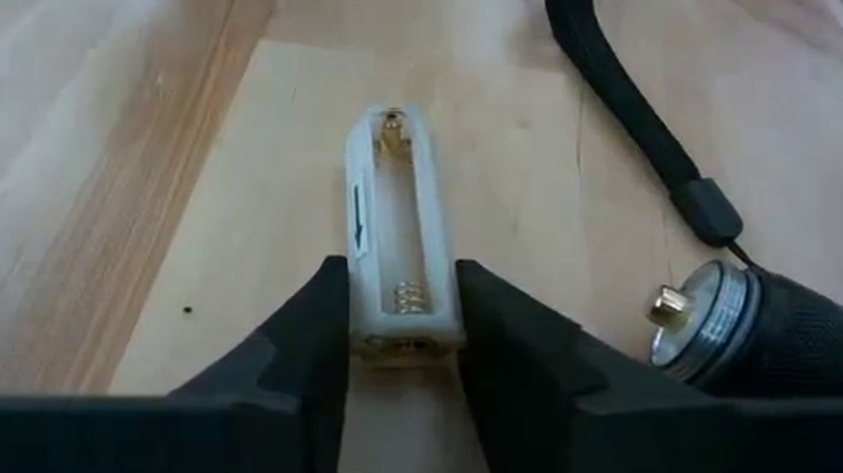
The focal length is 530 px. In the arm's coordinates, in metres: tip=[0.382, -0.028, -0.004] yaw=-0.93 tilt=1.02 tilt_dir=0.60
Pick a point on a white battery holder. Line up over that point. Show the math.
White battery holder: pixel (400, 233)
Spot straight below the gripper: (402, 286)
Gap right in the image ≈ -0.002 m
Gap up in the image ≈ 0.006 m
Image right, in the arm's axes = (cos(yaw), sin(yaw)) = (cos(-0.93), sin(-0.93)) = (0.598, -0.802)
Image up, in the arm's axes = (-sin(yaw), cos(yaw)) = (0.802, 0.598)
Move = gap right × image right + gap up × image up = -0.002 × (0.598, -0.802) + 0.006 × (0.802, 0.598) = (0.004, 0.005) m
Goal = tip + move = (0.382, -0.028) + (0.004, 0.005) = (0.386, -0.023) m
Length of the move = √(0.004² + 0.005²) = 0.006 m
Lined up before moving (within 0.02 m)? 0.006 < 0.02, so yes
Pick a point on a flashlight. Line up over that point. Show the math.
Flashlight: pixel (766, 331)
Spot straight below the gripper: (402, 286)
Gap right in the image ≈ 0.061 m
Gap up in the image ≈ -0.015 m
Image right, in the arm's axes = (cos(yaw), sin(yaw)) = (cos(-0.93), sin(-0.93)) = (0.598, -0.802)
Image up, in the arm's axes = (-sin(yaw), cos(yaw)) = (0.802, 0.598)
Move = gap right × image right + gap up × image up = 0.061 × (0.598, -0.802) + (-0.015) × (0.802, 0.598) = (0.024, -0.058) m
Goal = tip + move = (0.382, -0.028) + (0.024, -0.058) = (0.406, -0.086) m
Length of the move = √(0.024² + (-0.058)²) = 0.063 m
Lined up before moving (within 0.02 m)? 0.063 ≥ 0.02, so no
